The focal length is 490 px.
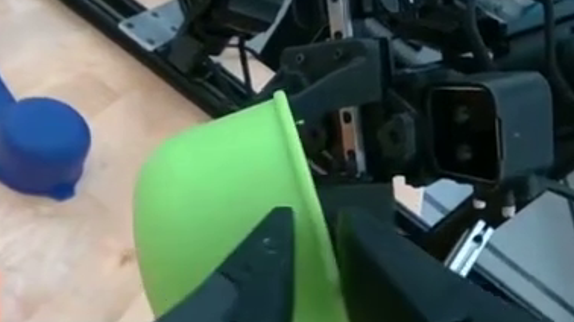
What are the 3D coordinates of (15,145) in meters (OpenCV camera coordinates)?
(-0.203, -0.012, 0.359)

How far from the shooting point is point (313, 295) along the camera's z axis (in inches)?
4.34

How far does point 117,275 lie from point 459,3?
0.309m

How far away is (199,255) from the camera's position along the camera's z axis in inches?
4.62

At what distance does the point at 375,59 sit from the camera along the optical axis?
9.04 inches

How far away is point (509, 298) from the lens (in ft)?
2.081

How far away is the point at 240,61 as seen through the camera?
0.622 m

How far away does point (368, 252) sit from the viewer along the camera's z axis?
0.272 feet

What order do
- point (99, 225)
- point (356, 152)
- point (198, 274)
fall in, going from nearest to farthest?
1. point (198, 274)
2. point (356, 152)
3. point (99, 225)

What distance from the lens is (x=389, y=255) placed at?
81 mm

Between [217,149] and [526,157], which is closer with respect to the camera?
[217,149]

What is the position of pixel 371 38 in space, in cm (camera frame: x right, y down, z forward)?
(3.9, -5.7, 23.1)

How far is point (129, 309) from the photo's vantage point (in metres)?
0.368

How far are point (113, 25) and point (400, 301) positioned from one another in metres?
0.562

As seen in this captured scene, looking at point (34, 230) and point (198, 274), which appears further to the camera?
point (34, 230)

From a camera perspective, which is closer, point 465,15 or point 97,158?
point 465,15

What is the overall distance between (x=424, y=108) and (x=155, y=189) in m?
0.161

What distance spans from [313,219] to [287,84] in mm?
153

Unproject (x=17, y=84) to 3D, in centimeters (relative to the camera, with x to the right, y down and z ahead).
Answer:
(-25.2, -7.2, 44.5)

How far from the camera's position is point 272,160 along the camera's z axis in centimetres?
11.6

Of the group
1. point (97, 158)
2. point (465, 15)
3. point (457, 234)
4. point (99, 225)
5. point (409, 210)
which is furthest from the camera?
point (409, 210)

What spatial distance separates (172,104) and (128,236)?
0.193 meters

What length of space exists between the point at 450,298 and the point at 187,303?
35 millimetres
